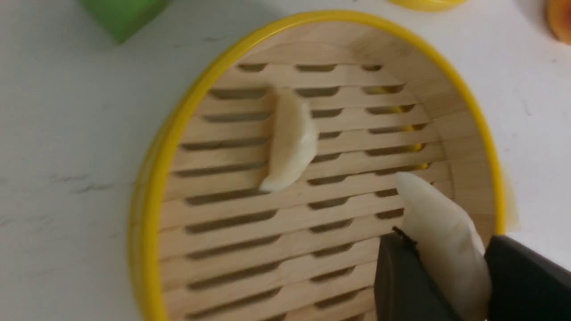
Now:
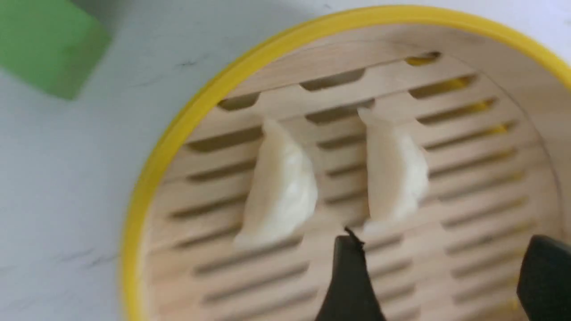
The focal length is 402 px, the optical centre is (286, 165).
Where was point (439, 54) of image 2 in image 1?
[380, 67]
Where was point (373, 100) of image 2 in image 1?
[338, 87]
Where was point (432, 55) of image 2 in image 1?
[376, 68]
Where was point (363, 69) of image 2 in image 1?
[334, 65]
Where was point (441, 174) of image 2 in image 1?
[378, 153]
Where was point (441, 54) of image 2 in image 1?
[382, 67]
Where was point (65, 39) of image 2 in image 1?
out of view
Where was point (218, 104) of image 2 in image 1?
[237, 65]
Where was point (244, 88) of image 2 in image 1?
[257, 58]
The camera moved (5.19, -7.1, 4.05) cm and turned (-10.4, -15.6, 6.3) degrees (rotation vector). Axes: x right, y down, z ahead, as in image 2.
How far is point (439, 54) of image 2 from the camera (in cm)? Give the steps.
In image 1: (380, 67)
Lens distortion: small
With the camera's turn undone = (380, 67) rotated by (10.4, 15.6, -6.3) degrees = (500, -50)
Parallax in y = -50 - 54 = -104 px
Pixels from centre = -50 - 165 = -215 px
Depth = (focal length * move down - pixels from centre * move ahead) / parallax = (402 * (-7.1) - (-215) * 4.05) / (-104) = (-2854.2 - (-870.75)) / (-104) = -1983.45 / (-104) = 19.1 cm
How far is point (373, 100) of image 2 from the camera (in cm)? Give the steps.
In image 1: (338, 87)
Lens distortion: small
With the camera's turn undone = (338, 87) rotated by (10.4, 15.6, -6.3) degrees = (448, -15)
Parallax in y = -15 - 100 = -115 px
Pixels from centre = -15 - 165 = -180 px
Depth = (focal length * move down - pixels from centre * move ahead) / parallax = (402 * (-7.1) - (-180) * 4.05) / (-115) = (-2854.2 - (-729)) / (-115) = -2125.2 / (-115) = 18.5 cm
